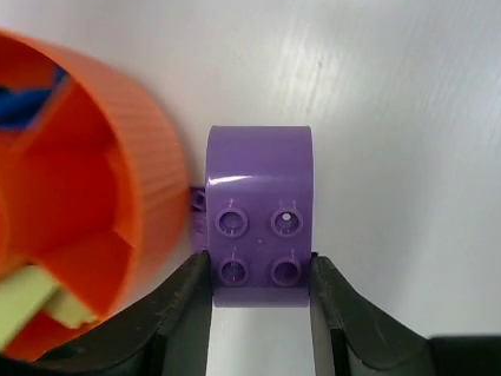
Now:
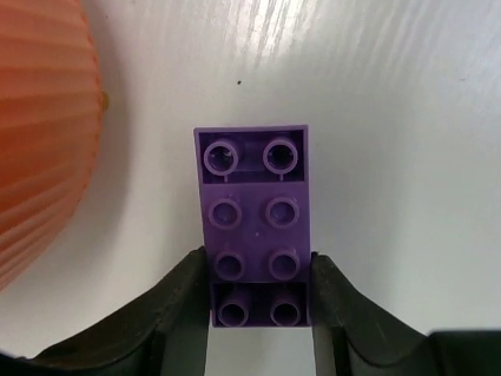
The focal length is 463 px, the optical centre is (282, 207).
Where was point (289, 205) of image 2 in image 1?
moved
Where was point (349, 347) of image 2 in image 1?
on the gripper
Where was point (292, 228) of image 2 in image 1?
moved
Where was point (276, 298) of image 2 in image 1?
moved
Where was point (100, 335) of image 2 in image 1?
on the gripper
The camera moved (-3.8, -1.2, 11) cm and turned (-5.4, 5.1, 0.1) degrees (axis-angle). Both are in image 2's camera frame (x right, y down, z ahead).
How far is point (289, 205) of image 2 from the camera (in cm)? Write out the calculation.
In image 1: it moved, so can't triangulate
Depth ~ 13.2 cm
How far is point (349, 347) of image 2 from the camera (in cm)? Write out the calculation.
In image 1: it moves with the camera, so can't triangulate
Depth ~ 7.5 cm
